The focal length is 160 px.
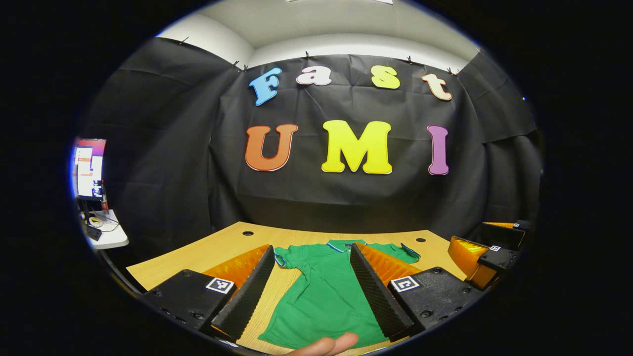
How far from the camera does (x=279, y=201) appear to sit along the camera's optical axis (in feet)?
2.420

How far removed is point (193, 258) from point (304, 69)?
126.3cm

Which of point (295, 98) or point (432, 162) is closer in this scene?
point (432, 162)

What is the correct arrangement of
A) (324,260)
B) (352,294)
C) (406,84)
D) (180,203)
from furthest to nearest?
(406,84), (180,203), (324,260), (352,294)

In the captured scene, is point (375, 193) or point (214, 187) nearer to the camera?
point (375, 193)

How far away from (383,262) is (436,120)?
98.7cm

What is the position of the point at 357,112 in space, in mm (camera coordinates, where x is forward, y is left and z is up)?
(742, -226, 410)

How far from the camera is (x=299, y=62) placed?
827 millimetres

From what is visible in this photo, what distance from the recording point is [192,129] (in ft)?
2.110

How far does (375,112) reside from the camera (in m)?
0.727

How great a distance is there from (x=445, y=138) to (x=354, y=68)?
29.91 inches

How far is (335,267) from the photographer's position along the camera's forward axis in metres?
0.399

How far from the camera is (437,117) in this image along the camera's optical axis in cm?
65.9

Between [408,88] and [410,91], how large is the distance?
35 mm

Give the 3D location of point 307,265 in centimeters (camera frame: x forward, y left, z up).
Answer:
(41.0, 2.1, -28.8)

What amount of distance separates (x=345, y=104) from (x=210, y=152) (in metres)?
0.834

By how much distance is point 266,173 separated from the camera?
0.770 m

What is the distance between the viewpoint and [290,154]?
76.8 centimetres

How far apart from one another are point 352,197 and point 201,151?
0.861 m

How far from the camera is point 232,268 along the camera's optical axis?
0.085 meters

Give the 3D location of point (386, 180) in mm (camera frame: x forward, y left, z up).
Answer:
(677, -332, 1)

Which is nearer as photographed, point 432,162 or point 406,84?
point 432,162

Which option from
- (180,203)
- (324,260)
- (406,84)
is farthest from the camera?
(406,84)
